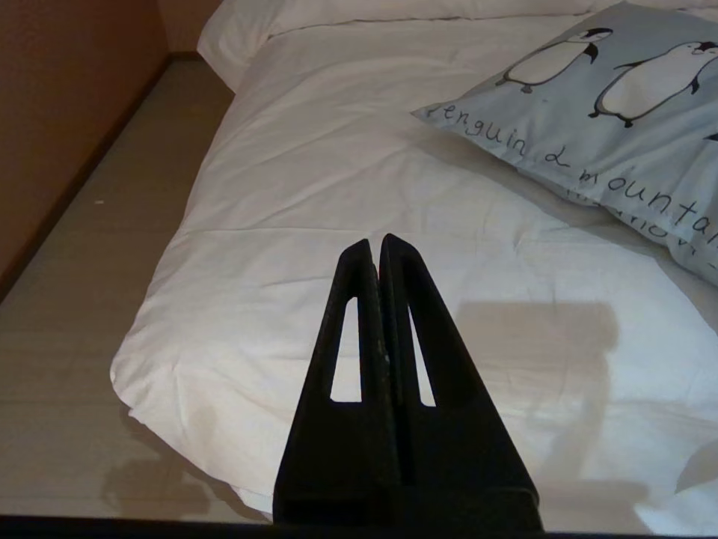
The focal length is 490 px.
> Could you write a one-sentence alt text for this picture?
A black gripper points over a bed with white bedding and a printed penguin cushion.
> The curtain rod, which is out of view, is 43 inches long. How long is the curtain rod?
43 inches
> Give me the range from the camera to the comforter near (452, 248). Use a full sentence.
From the lens, the comforter near (452, 248) is about 511 mm away.
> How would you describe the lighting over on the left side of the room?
Dim and warm, with shadows
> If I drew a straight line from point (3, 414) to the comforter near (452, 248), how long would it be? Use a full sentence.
The real-world distance between point (3, 414) and the comforter near (452, 248) is approximately 1114 mm.
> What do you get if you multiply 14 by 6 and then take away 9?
You get 75, since 14 times 6 is 84 and 84 minus 9 is 75.
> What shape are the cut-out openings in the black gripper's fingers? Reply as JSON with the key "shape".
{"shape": "tapered, narrowing toward the tips"}
